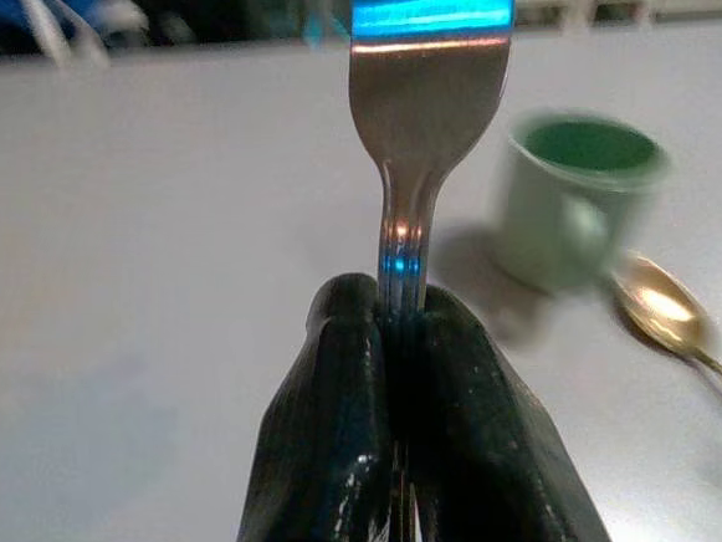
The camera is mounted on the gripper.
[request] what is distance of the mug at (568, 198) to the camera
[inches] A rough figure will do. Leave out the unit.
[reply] 10
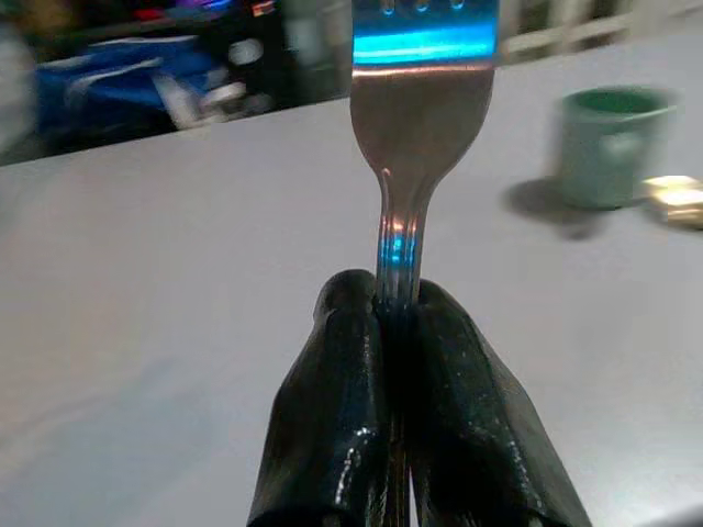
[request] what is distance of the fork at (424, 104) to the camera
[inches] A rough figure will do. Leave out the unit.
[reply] 4
